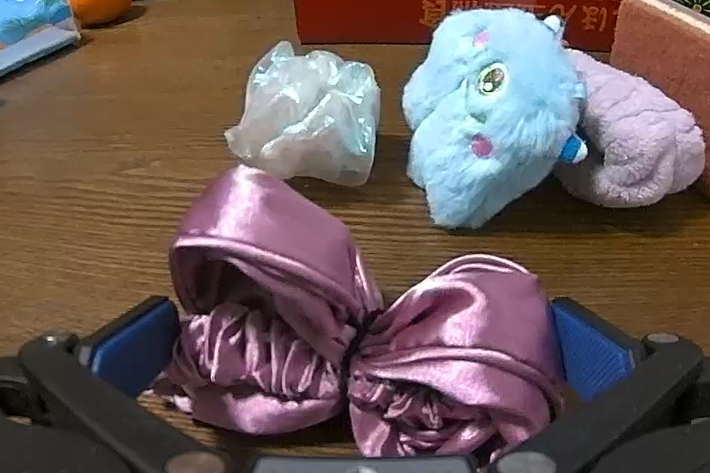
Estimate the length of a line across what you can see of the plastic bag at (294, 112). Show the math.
True size ≈ 5.7 cm
Edge pixels: (244, 101), (377, 131)
Size in pixels = √((377 - 244)² + (131 - 101)²) = 136 px
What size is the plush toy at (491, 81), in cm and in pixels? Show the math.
True size ≈ 8.1 cm
Edge pixels: (486, 9), (502, 209)
Size in pixels = √((502 - 486)² + (209 - 9)²) = 201 px
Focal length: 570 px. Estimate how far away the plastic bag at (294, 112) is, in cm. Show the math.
Distance = focal length · true size / size in pixels = 570 · 5.7 / 136 = 23.9 cm
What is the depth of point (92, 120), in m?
0.316
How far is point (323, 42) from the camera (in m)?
0.395
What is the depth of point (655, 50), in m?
0.241
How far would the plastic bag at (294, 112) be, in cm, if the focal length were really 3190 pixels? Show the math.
Distance = focal length · true size / size in pixels = 3190 · 5.7 / 136 = 133.7 cm
